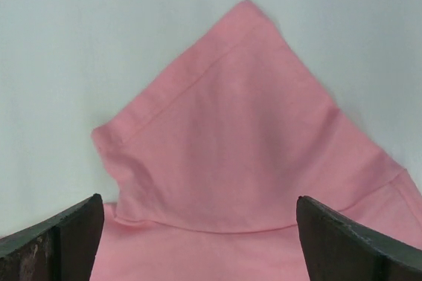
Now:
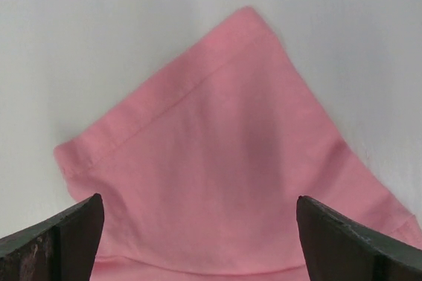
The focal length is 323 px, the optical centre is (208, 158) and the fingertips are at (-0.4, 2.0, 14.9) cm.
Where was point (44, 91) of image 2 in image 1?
[82, 85]
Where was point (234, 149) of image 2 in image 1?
[241, 121]
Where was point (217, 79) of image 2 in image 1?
[223, 63]
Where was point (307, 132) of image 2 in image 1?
[304, 102]
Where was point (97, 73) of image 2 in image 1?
[124, 67]
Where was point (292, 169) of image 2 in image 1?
[293, 134]
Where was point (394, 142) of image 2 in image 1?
[383, 104]
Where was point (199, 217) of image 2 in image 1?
[214, 182]
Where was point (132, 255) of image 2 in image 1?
[158, 219]
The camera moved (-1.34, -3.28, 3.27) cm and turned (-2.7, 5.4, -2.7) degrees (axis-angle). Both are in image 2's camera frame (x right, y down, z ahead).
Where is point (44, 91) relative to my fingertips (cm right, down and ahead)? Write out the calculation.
In image 1: (82, 85)
Lens distortion: small
With the camera's turn undone = (82, 85) rotated by (2.7, -5.4, 2.7) degrees = (48, 58)
Parallax in y = 58 - 91 = -33 px
Pixels from centre = 58 - 158 = -100 px
Depth = (focal length * move down - pixels from centre * move ahead) / parallax = (323 * (-3.28) - (-100) * 3.27) / (-33) = (-1059.44 - (-327)) / (-33) = -732.44 / (-33) = 22.2 cm
Right of the camera: about -11.4 cm
Down from the camera: about -4.7 cm
From the fingertips = (right, down, depth) - fingertips = (-11.4, -4.7, 22.2) - (-0.4, 2.0, 14.9) = (-11.0, -6.7, 7.3) cm
Between the fingers? no
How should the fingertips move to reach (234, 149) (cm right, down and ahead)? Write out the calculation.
In image 1: (241, 121)
Lens distortion: small
With the camera's turn undone = (241, 121) rotated by (2.7, -5.4, 2.7) degrees = (213, 107)
Parallax in y = 107 - 149 = -42 px
Pixels from centre = 107 - 158 = -51 px
Depth = (focal length * move down - pixels from centre * move ahead) / parallax = (323 * (-3.28) - (-51) * 3.27) / (-42) = (-1059.44 - (-166.77)) / (-42) = -892.67 / (-42) = 21.3 cm
Right of the camera = (x - centre x) * depth / focal length = (234 - 208) * 21.3 / 323 = 1.7 cm
Down from the camera = (y - centre y) * depth / focal length = (149 - 158) * 21.3 / 323 = -0.6 cm
From the fingertips = (right, down, depth) - fingertips = (1.7, -0.6, 21.3) - (-0.4, 2.0, 14.9) = (2.1, -2.6, 6.4) cm
Between the fingers? no
